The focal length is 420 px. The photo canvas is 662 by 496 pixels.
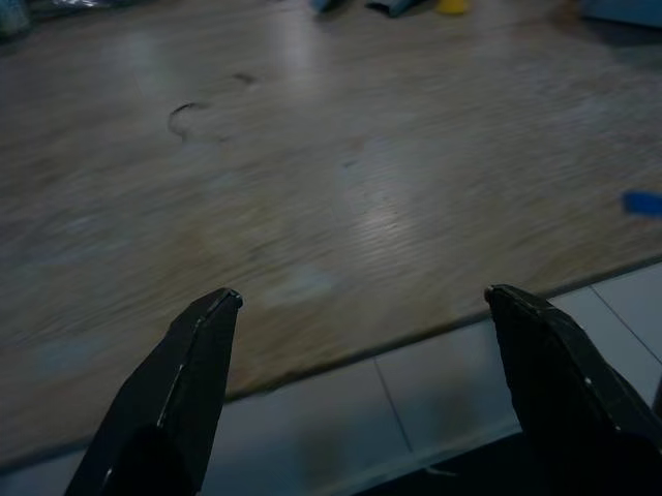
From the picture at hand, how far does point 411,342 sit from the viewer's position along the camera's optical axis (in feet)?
0.489

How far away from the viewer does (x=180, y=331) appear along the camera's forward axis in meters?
0.083

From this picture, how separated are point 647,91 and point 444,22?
0.174m

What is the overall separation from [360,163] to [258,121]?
0.276 ft

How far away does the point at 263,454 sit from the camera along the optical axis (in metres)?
0.131

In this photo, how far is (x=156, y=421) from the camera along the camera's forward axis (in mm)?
63

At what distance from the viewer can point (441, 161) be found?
220mm

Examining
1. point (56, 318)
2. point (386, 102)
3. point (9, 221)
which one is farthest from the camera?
point (386, 102)

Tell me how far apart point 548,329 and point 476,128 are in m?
0.183

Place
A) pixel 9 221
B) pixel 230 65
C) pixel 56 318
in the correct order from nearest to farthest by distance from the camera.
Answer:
1. pixel 56 318
2. pixel 9 221
3. pixel 230 65

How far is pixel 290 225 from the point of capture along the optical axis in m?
0.197

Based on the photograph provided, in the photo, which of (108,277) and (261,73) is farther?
(261,73)

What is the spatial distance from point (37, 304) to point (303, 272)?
115 mm

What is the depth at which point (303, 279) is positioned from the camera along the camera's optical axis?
0.569 feet

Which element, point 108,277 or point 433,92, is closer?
point 108,277

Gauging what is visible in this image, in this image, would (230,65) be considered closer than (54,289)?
No

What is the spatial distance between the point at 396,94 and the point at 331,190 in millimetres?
106

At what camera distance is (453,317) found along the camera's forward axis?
0.504 ft

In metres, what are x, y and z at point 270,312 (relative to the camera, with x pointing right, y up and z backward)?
(-0.025, -0.025, -0.164)

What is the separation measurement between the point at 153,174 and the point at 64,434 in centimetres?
14.5

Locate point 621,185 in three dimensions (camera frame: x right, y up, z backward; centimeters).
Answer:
(13.3, 2.9, -19.6)

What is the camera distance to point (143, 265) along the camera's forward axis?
18.9 centimetres

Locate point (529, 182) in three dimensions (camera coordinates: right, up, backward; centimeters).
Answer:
(9.3, 3.2, -20.3)
